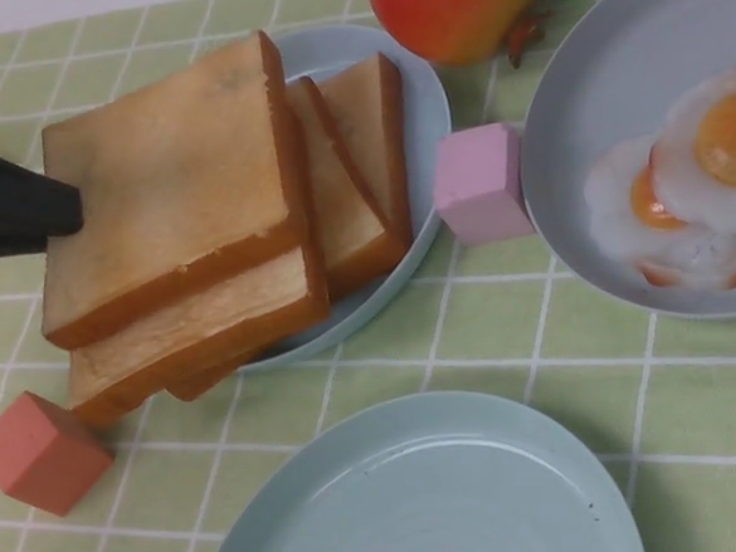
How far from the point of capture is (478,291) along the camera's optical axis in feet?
1.581

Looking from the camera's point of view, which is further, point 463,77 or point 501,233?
point 463,77

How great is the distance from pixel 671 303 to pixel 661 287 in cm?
1.4

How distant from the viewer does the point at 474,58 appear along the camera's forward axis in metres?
0.518

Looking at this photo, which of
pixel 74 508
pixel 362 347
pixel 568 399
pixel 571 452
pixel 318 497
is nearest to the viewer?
pixel 571 452

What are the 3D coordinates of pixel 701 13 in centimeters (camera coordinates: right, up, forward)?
(14.4, 11.5, 48.4)

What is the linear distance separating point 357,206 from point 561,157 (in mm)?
89

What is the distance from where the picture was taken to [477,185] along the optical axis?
46.3cm

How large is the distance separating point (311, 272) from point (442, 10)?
12.8cm

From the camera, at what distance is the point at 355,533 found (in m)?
0.451

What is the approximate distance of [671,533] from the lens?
0.386 metres

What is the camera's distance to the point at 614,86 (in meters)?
0.491

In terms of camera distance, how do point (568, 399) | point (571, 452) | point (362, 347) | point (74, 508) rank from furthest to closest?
point (74, 508) → point (362, 347) → point (568, 399) → point (571, 452)

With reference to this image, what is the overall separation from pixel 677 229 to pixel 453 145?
103mm

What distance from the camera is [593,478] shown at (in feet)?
1.307

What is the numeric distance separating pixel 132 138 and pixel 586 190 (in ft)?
0.678

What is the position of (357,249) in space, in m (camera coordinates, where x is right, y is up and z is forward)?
(-0.004, 0.011, 0.477)

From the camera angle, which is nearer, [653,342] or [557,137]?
[653,342]

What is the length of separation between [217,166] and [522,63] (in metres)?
0.149

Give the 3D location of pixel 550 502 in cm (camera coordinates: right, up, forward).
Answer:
(6.6, -8.4, 41.3)

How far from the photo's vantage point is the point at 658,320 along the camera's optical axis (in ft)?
1.411

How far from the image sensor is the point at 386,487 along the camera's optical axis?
1.489 feet
